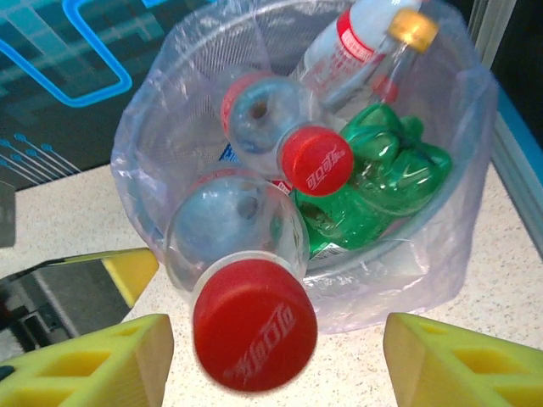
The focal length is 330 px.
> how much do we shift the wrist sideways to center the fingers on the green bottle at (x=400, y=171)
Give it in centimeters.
right: 6.2 cm
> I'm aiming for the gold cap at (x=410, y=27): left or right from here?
right
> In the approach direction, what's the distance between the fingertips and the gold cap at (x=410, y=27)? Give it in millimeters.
180 mm
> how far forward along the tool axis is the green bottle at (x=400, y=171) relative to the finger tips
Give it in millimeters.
87 mm
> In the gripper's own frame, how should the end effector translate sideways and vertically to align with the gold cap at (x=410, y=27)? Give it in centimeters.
right: 8.9 cm / up: 8.2 cm
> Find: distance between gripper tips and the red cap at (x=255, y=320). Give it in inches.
0.9 in
